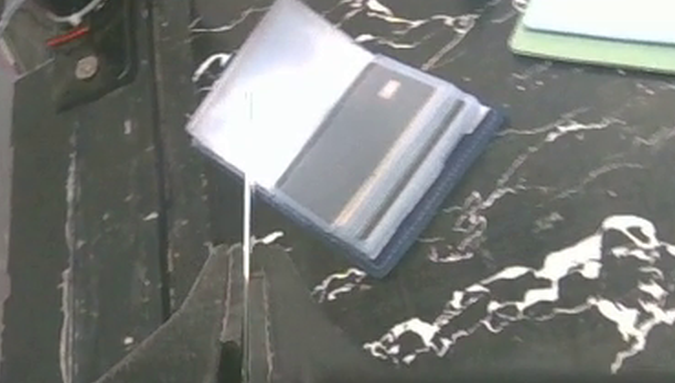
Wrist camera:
Q1. Report the depth value at the spot at 458,248.
A1. About 38.3 cm.

Q2. The spot at 214,167 vs the spot at 577,123: how much deeper into the scene is the first?
A2. About 8.6 cm.

Q3. Work out how far the spot at 454,33 is from the spot at 577,123.
A3. About 9.0 cm.

Q4. Depth-wise, the spot at 324,347 or the spot at 454,33: which comes first?
A4. The spot at 324,347.

Q5. dist the spot at 482,145 to the spot at 458,248?
A5. About 5.3 cm.

Q6. How much is the distance from the spot at 214,167 to the spot at 324,347?
A6. About 38.6 cm.

Q7. Are the camera and the spot at 260,132 separated by more than 30 cm? Reply YES or NO.
A7. YES.

Q8. Give the depth of the spot at 482,145 relative to the camera.
A8. About 39.7 cm.

